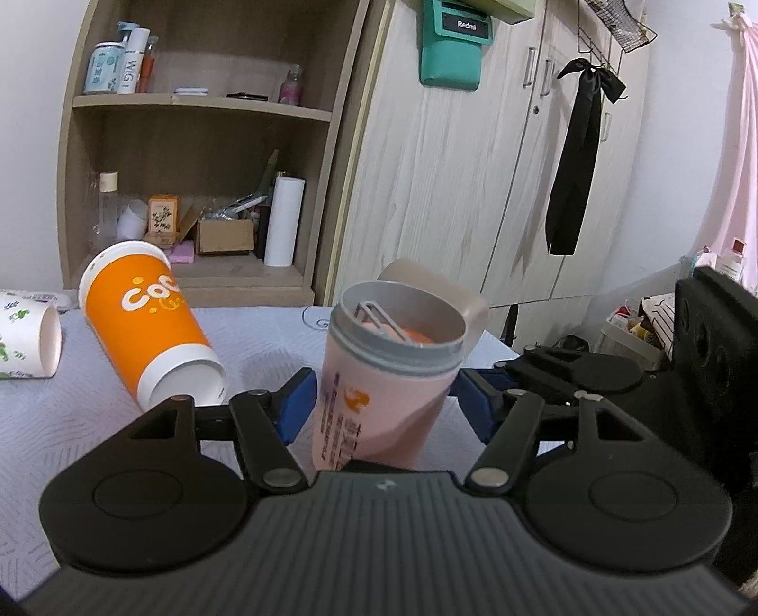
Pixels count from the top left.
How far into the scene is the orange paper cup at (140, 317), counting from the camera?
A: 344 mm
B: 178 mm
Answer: B
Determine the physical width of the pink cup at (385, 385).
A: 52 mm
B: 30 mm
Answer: A
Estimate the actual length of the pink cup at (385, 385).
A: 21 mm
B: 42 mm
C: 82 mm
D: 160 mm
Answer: C
